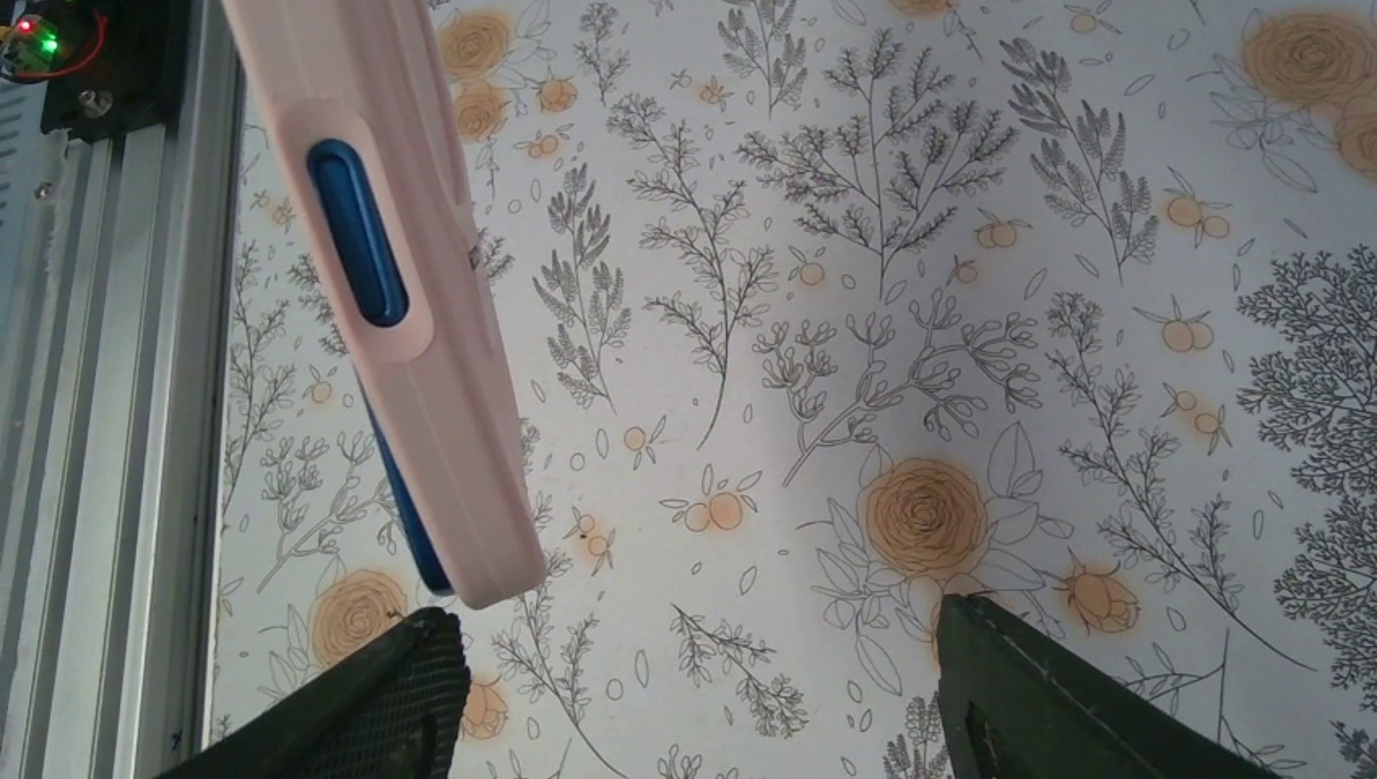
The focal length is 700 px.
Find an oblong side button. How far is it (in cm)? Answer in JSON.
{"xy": [336, 171], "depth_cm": 7.0}
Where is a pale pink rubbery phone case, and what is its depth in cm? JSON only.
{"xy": [341, 55], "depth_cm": 6.7}
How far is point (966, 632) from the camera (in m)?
0.088
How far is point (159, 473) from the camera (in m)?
0.285
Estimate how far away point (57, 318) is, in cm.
31.7
